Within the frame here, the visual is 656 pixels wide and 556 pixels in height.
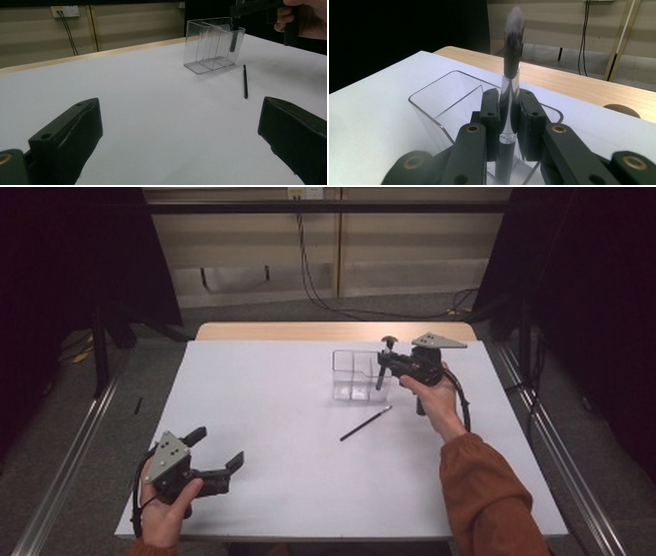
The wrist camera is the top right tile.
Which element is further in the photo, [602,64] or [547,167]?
[602,64]

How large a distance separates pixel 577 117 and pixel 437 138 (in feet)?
0.620

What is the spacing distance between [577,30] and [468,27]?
77.6 cm

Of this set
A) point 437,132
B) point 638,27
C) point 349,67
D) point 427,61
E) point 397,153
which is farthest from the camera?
point 638,27

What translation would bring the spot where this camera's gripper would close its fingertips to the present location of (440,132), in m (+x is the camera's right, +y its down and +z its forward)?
(-0.050, 0.025, 0.020)

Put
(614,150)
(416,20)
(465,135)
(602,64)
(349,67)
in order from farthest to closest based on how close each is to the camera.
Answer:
(602,64), (416,20), (349,67), (614,150), (465,135)

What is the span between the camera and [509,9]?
1.414 m

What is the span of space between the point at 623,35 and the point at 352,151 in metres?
1.403

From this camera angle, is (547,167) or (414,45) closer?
(547,167)

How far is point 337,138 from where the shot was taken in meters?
0.276

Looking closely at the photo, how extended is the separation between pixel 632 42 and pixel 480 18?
100.7 cm

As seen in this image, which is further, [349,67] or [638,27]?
[638,27]

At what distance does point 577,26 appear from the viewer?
3.892 feet

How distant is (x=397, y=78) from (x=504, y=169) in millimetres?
406

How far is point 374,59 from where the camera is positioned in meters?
0.750

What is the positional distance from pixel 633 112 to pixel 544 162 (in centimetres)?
26.4

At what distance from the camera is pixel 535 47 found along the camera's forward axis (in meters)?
1.953

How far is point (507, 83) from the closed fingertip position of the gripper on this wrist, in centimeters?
3.2

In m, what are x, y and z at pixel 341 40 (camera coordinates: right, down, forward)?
(-0.589, -0.202, 0.652)

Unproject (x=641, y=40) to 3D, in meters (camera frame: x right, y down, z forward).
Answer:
(0.925, -0.319, 1.029)

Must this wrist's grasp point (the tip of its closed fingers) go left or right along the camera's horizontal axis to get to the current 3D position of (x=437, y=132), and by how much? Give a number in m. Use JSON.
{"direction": "left", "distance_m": 0.055}

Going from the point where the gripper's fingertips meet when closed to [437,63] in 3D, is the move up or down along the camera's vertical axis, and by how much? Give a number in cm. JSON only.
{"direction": "up", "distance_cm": 8.2}

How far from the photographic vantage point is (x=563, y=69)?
4.996ft

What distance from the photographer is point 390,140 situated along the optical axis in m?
0.254

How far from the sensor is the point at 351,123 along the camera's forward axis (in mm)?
300

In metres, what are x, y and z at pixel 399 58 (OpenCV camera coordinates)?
(-0.463, -0.168, 0.826)

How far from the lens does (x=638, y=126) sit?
210mm
